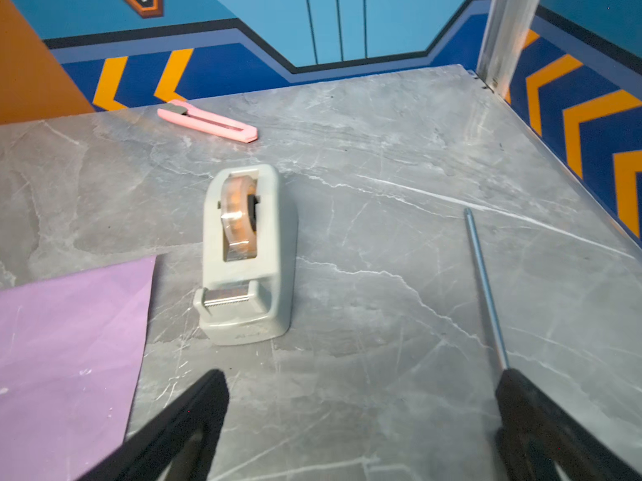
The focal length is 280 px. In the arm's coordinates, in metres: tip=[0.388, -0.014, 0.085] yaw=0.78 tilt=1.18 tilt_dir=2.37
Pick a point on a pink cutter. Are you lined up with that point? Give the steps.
Pink cutter: at (177, 111)
Where the gripper would land if lowered straight down: (366, 421)
Offset right in the picture: about -0.225 m
Offset up in the picture: about 0.300 m
Picture right, in the arm's axes = (cos(yaw), sin(yaw)) = (cos(0.78), sin(0.78)) = (0.711, 0.703)
Picture up, in the arm's axes = (-sin(yaw), cos(yaw)) = (-0.703, 0.711)
Move = offset right * picture right + offset up * picture up = -0.225 * (0.711, 0.703) + 0.300 * (-0.703, 0.711) = (-0.371, 0.055) m
Goal = tip + move = (0.388, -0.014) + (-0.371, 0.055) = (0.017, 0.041) m
Length of the move = sqrt((-0.371)^2 + 0.055^2) = 0.375 m
Lined up (within 0.02 m)? 0.375 >= 0.02, so no
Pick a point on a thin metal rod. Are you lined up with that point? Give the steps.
Thin metal rod: at (468, 212)
Where the gripper would land if lowered straight down: (366, 421)
Offset right in the picture: about 0.091 m
Offset up in the picture: about 0.139 m
Picture right, in the arm's axes = (cos(yaw), sin(yaw)) = (cos(0.78), sin(0.78)) = (0.711, 0.703)
Picture up, in the arm's axes = (-sin(yaw), cos(yaw)) = (-0.703, 0.711)
Move = offset right * picture right + offset up * picture up = 0.091 * (0.711, 0.703) + 0.139 * (-0.703, 0.711) = (-0.033, 0.163) m
Goal = tip + move = (0.388, -0.014) + (-0.033, 0.163) = (0.355, 0.149) m
Length of the move = sqrt((-0.033)^2 + 0.163^2) = 0.166 m
Lined up (within 0.02 m)? 0.166 >= 0.02, so no
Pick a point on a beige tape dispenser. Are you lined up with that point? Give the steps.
Beige tape dispenser: at (244, 296)
Where the gripper would land if lowered straight down: (366, 421)
Offset right in the picture: about -0.067 m
Offset up in the picture: about 0.051 m
Picture right, in the arm's axes = (cos(yaw), sin(yaw)) = (cos(0.78), sin(0.78)) = (0.711, 0.703)
Picture up, in the arm's axes = (-sin(yaw), cos(yaw)) = (-0.703, 0.711)
Move = offset right * picture right + offset up * picture up = -0.067 * (0.711, 0.703) + 0.051 * (-0.703, 0.711) = (-0.083, -0.011) m
Goal = tip + move = (0.388, -0.014) + (-0.083, -0.011) = (0.305, -0.025) m
Length of the move = sqrt((-0.083)^2 + (-0.011)^2) = 0.084 m
Lined up (within 0.02 m)? 0.084 >= 0.02, so no
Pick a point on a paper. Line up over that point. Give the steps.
Paper: at (58, 333)
Where the gripper would land if lowered straight down: (366, 421)
Offset right in the picture: about -0.214 m
Offset up in the picture: about 0.051 m
Picture right, in the arm's axes = (cos(yaw), sin(yaw)) = (cos(0.78), sin(0.78)) = (0.711, 0.703)
Picture up, in the arm's axes = (-sin(yaw), cos(yaw)) = (-0.703, 0.711)
Move = offset right * picture right + offset up * picture up = -0.214 * (0.711, 0.703) + 0.051 * (-0.703, 0.711) = (-0.188, -0.114) m
Goal = tip + move = (0.388, -0.014) + (-0.188, -0.114) = (0.200, -0.128) m
Length of the move = sqrt((-0.188)^2 + (-0.114)^2) = 0.220 m
Lined up already (within 0.02 m)? 0.220 >= 0.02, so no
